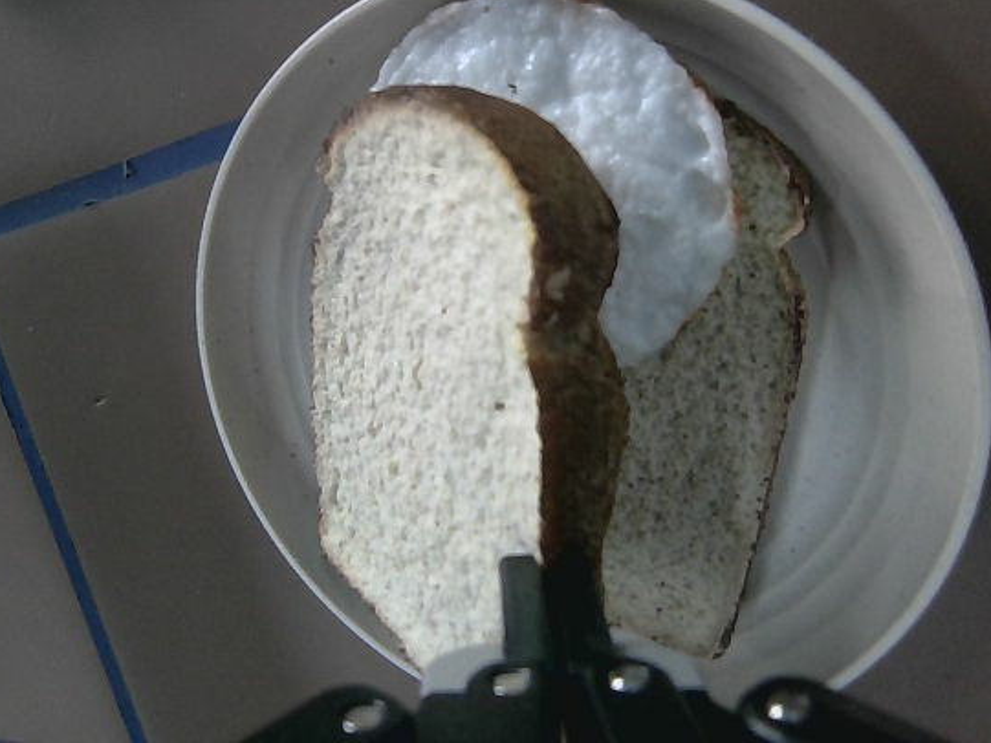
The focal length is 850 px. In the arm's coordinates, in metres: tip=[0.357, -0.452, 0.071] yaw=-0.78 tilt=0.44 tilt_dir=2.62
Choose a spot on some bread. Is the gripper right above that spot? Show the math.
Bread: pixel (468, 394)
Spot straight below the gripper: (625, 489)
Gap right in the image ≈ -0.015 m
Gap up in the image ≈ 0.041 m
Image right, in the arm's axes = (cos(yaw), sin(yaw)) = (cos(-0.78), sin(-0.78)) = (0.711, -0.703)
Image up, in the arm's axes = (-sin(yaw), cos(yaw)) = (0.703, 0.711)
Move = gap right × image right + gap up × image up = -0.015 × (0.711, -0.703) + 0.041 × (0.703, 0.711) = (0.018, 0.040) m
Target = tip + move = (0.357, -0.452) + (0.018, 0.040) = (0.375, -0.412) m
Length of the move = √(0.018² + 0.040²) = 0.044 m
Lined up (within 0.02 m)? 0.044 ≥ 0.02, so no
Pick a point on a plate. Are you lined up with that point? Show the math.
Plate: pixel (883, 463)
Spot straight below the gripper: (625, 489)
Gap right in the image ≈ 0.057 m
Gap up in the image ≈ 0.012 m
Image right, in the arm's axes = (cos(yaw), sin(yaw)) = (cos(-0.78), sin(-0.78)) = (0.711, -0.703)
Image up, in the arm's axes = (-sin(yaw), cos(yaw)) = (0.703, 0.711)
Move = gap right × image right + gap up × image up = 0.057 × (0.711, -0.703) + 0.012 × (0.703, 0.711) = (0.049, -0.032) m
Target = tip + move = (0.357, -0.452) + (0.049, -0.032) = (0.406, -0.484) m
Length of the move = √(0.049² + (-0.032)²) = 0.059 m
Lined up (within 0.02 m)? 0.059 ≥ 0.02, so no
